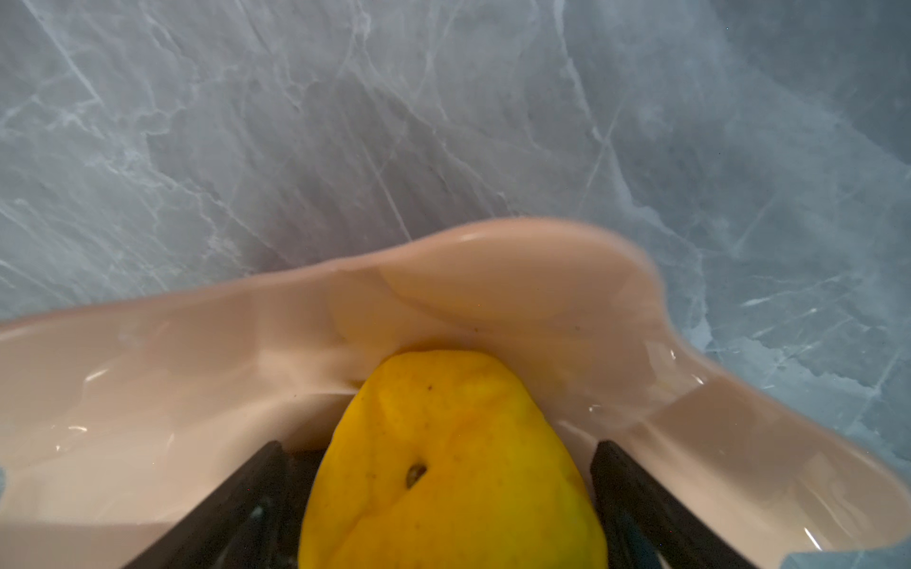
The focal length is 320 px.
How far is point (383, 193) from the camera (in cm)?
11.0
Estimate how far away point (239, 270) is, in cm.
11.5
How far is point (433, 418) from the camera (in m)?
0.076
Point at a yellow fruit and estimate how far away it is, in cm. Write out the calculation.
Position in the image: (444, 429)
Edges: (323, 459), (571, 459)
Apparent span = 571 − 323 = 248 px
Real span ≈ 6.1 cm
Depth = focal length × real span ÷ apparent span = 320 × 6.1 ÷ 248 = 7.9 cm
